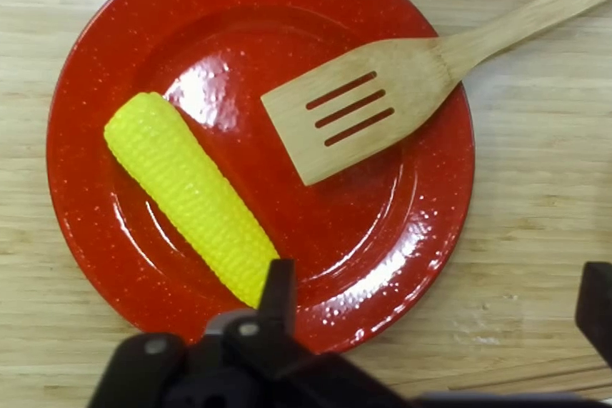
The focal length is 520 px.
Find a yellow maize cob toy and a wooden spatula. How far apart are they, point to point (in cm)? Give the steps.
Yellow maize cob toy: at (154, 146), depth: about 28.8 cm
Wooden spatula: at (358, 103), depth: about 30.4 cm
Difference across the image: about 11.6 cm
Depth difference = 30.4 - 28.8 = 1.6 cm
Distance = sqrt(difference across the image^2 + depth difference^2) = sqrt(11.6^2 + 1.6^2) = 11.7 cm
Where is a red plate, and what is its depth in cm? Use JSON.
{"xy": [218, 27], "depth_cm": 31.9}
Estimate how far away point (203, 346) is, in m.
0.117
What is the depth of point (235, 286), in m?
0.306
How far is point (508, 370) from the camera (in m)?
0.353
